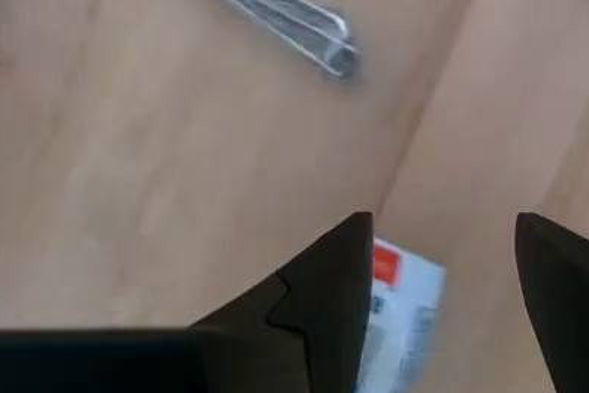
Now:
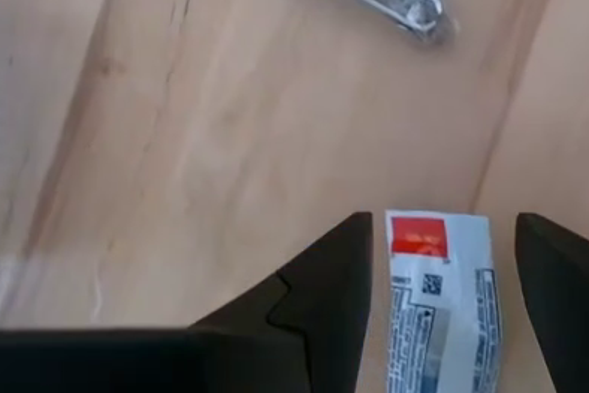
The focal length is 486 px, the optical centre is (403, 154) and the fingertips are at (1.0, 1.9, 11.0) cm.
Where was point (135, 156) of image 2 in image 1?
[24, 161]
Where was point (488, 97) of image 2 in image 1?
[389, 138]
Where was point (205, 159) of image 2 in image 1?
[106, 170]
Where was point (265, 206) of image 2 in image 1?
[170, 223]
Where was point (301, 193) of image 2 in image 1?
[208, 212]
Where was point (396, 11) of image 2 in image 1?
[315, 54]
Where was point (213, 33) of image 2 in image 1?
[120, 45]
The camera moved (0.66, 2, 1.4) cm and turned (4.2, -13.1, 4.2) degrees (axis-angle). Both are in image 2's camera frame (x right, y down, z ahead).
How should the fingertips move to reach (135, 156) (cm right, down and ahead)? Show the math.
Same point in image 1: (24, 161)
Lens distortion: small
Without the rotation = (24, 161) rotated by (-4.2, 13.1, -4.2) degrees = (179, 214)
Disparity in y = 214 − 156 = 58 px
Pixels from centre = 214 − 154 = 60 px
Depth = (focal length × move down − pixels from centre × move ahead) ÷ disparity = (486 × 2 − 60 × 1.4) ÷ 58 = (972 − 84) ÷ 58 = 888 ÷ 58 = 15.3 cm
Right of the camera = (x − centre x) × depth ÷ focal length = (135 − 403) × 15.3 ÷ 486 = -8.4 cm
Down from the camera = (y − centre y) × depth ÷ focal length = (156 − 154) × 15.3 ÷ 486 = 0.1 cm
Offset = (right, down, depth) − fingertips = (-8.4, 0.1, 15.3) − (1.0, 1.9, 11.0) = (-9.4, -1.8, 4.3) cm
Would the fingertips close on that exact spot? no
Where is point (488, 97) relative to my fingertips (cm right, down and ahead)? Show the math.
Same point in image 1: (389, 138)
Lens distortion: small
Without the rotation = (389, 138) rotated by (-4.2, 13.1, -4.2) degrees = (502, 171)
Disparity in y = 171 − 97 = 74 px
Pixels from centre = 171 − 154 = 17 px
Depth = (focal length × move down − pixels from centre × move ahead) ÷ disparity = (486 × 2 − 17 × 1.4) ÷ 74 = (972 − 23.8) ÷ 74 = 948.2 ÷ 74 = 12.8 cm
Right of the camera = (x − centre x) × depth ÷ focal length = (488 − 403) × 12.8 ÷ 486 = 2.2 cm
Down from the camera = (y − centre y) × depth ÷ focal length = (97 − 154) × 12.8 ÷ 486 = -1.5 cm
Offset = (right, down, depth) − fingertips = (2.2, -1.5, 12.8) − (1.0, 1.9, 11.0) = (1.2, -3.4, 1.8) cm
Would the fingertips close on that exact spot? no
